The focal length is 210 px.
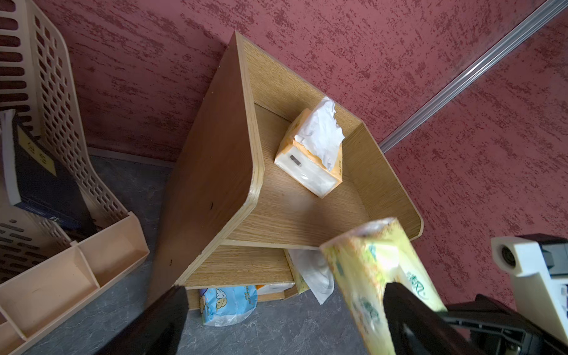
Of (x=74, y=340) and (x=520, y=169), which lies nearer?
(x=74, y=340)

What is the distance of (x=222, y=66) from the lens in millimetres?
303

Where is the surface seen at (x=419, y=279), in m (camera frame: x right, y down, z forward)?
(0.136, 0.095, 0.206)

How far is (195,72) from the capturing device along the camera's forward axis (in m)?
0.436

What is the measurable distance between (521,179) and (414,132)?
1.069ft

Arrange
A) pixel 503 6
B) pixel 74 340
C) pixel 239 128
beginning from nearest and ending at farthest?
pixel 239 128, pixel 74 340, pixel 503 6

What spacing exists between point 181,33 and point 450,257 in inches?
36.45

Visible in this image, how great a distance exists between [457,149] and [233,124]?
80.2 cm

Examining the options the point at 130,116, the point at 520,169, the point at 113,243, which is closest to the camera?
the point at 113,243

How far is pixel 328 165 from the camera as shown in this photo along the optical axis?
284 mm

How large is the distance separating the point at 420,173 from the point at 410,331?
834mm

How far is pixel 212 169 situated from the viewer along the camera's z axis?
0.237m

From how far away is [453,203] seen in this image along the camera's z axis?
68.3 centimetres

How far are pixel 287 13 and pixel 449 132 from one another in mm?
672

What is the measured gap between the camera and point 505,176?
23.66 inches

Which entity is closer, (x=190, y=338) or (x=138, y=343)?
(x=138, y=343)

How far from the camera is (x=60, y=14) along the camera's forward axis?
1.034ft

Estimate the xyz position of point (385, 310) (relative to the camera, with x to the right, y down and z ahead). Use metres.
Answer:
(0.047, 0.058, 0.095)

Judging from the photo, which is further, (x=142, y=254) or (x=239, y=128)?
(x=142, y=254)

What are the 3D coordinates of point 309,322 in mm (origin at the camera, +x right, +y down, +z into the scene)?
(70, 371, 569)

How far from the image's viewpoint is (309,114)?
324 mm

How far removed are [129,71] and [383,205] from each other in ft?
1.772

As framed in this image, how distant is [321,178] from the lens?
1.000 feet
